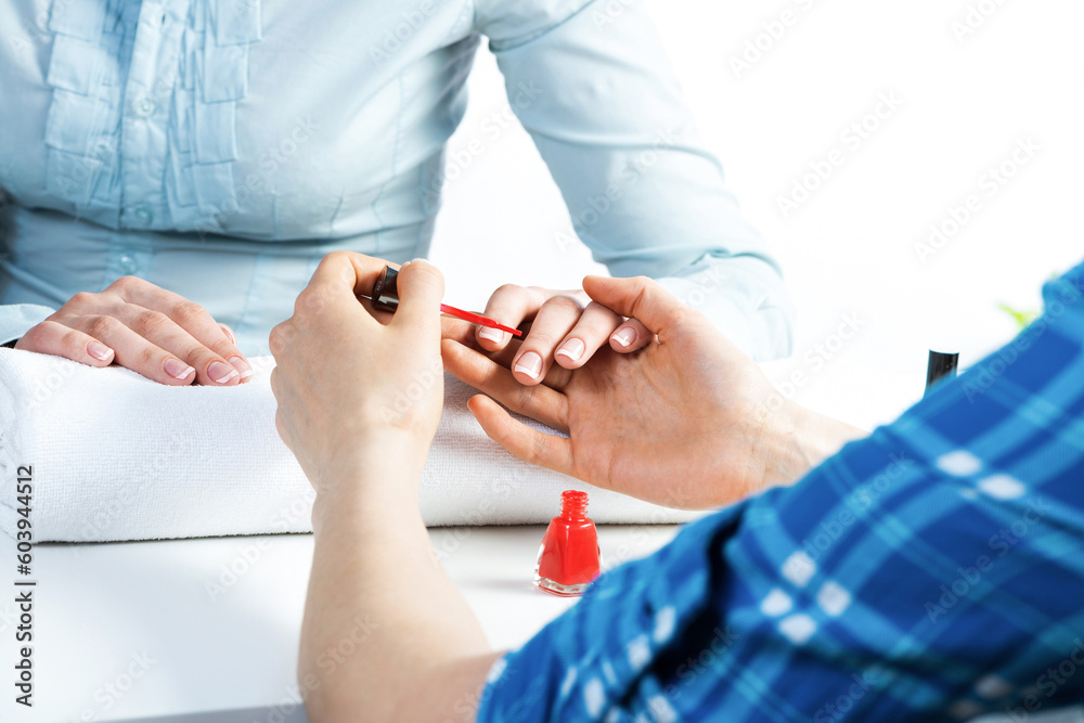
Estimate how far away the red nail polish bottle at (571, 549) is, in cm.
135.7
